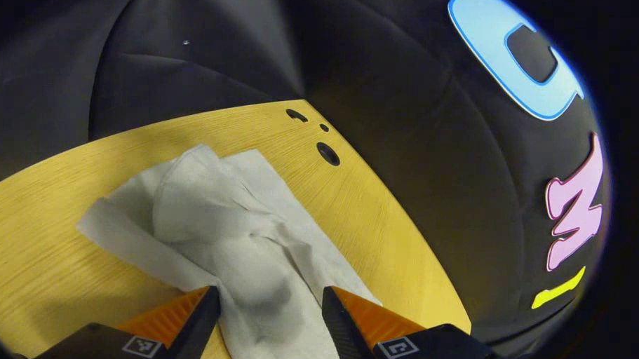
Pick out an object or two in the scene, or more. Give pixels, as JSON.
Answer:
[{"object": "wooden table", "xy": [33, 254]}]

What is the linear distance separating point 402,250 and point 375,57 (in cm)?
39.3

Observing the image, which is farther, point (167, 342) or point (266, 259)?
point (266, 259)

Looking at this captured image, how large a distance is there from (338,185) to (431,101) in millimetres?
254

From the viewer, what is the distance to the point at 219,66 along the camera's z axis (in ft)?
1.344

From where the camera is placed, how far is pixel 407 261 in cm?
34.8

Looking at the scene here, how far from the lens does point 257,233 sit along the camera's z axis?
165 millimetres

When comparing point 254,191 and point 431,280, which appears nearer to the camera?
point 254,191

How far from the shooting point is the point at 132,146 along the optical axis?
0.132 m

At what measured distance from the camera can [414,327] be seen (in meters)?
0.080

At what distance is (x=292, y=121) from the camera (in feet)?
1.206

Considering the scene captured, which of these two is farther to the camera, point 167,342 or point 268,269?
point 268,269

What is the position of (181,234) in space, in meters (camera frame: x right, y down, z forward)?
(-0.090, 0.041, 0.123)

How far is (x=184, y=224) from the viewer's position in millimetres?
126

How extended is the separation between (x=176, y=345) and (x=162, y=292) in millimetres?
57

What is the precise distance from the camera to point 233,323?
110 mm

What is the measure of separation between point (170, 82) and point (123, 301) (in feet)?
1.661

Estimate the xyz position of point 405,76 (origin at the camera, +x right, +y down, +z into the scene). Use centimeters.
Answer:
(16.7, -21.3, 35.1)
